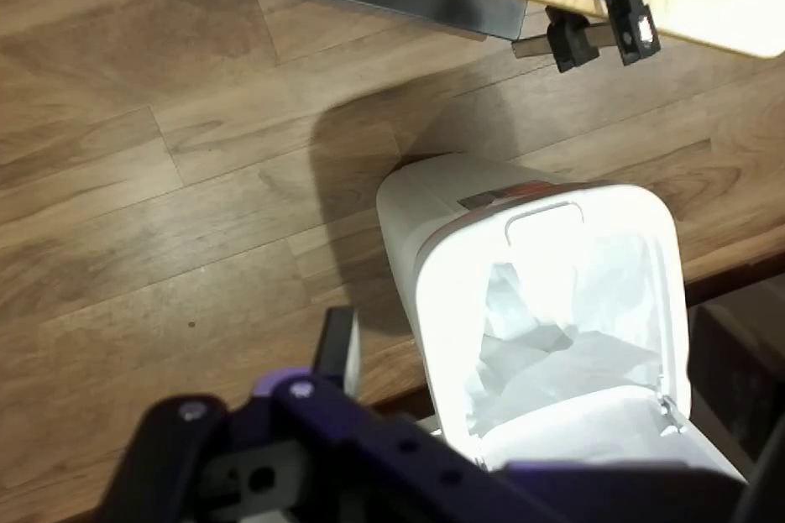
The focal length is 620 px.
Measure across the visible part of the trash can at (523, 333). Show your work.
Actual size ≈ 31.5 cm
Edges: (424, 360), (683, 292)
Size in the image = √((683 - 424)² + (360 - 292)²) = 268 px
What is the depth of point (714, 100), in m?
1.302
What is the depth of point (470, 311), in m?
0.756
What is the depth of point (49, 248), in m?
1.133
